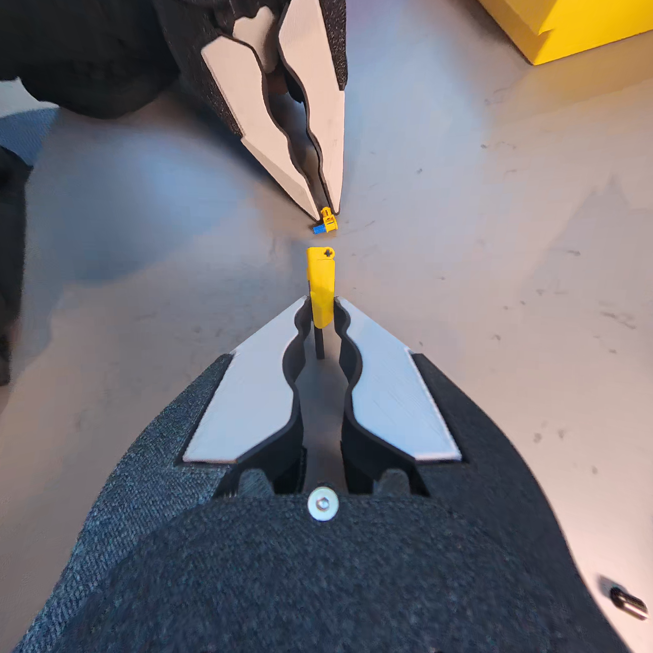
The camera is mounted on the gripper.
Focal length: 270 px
The spot at (414, 450) appears at a camera distance of 6.5cm.
From where the picture was taken, the spot at (272, 206) is about 19.9cm away.
The spot at (576, 495) lies at roughly 13.1cm from the camera.
Between the spot at (505, 318) and the spot at (275, 223), the one more in the foreground is the spot at (505, 318).
The vector from the spot at (576, 495) to the spot at (275, 223) has a length of 22.8cm.
In this image, the depth of the spot at (504, 467) is roughly 6.2cm.
From the lens, the spot at (45, 584) is about 13.8cm away.
